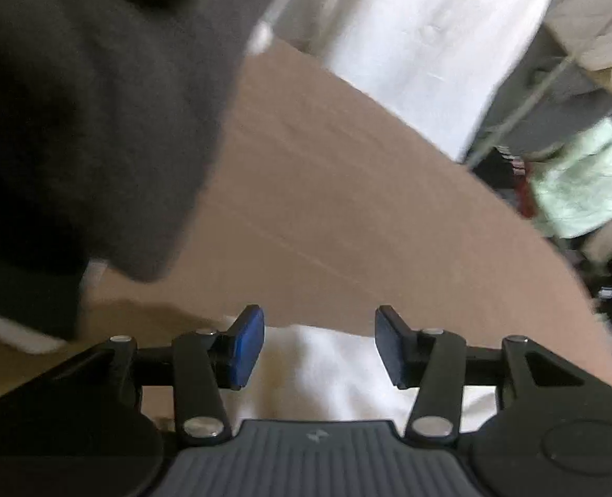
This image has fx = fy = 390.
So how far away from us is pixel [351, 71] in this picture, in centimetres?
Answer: 75.1
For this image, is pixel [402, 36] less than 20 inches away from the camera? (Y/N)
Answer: N
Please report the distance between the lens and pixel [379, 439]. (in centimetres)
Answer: 6.0
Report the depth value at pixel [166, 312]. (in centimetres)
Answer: 18.7
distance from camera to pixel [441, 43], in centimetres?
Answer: 73.8
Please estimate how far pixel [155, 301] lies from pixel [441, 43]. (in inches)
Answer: 32.2
